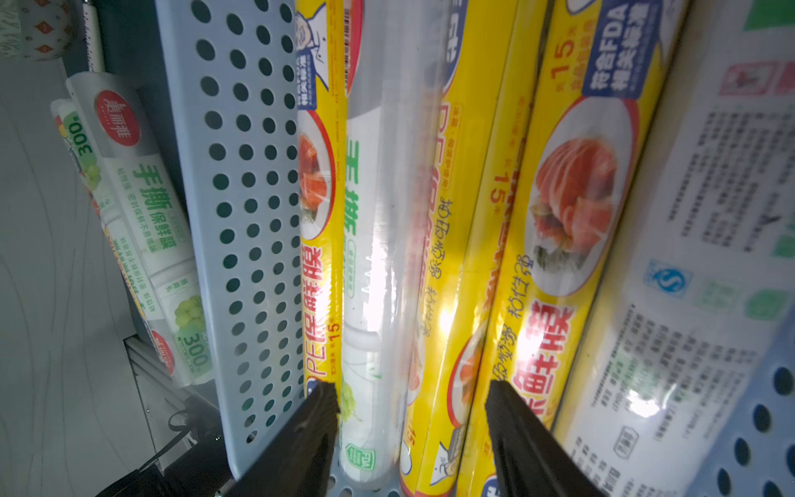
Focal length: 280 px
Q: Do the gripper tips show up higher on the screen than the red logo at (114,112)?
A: no
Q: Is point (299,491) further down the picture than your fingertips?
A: yes
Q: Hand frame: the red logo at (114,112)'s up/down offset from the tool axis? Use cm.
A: up: 7 centimetres
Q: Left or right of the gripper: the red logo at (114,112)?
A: left
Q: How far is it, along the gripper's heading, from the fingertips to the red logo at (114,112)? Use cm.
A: 21 centimetres
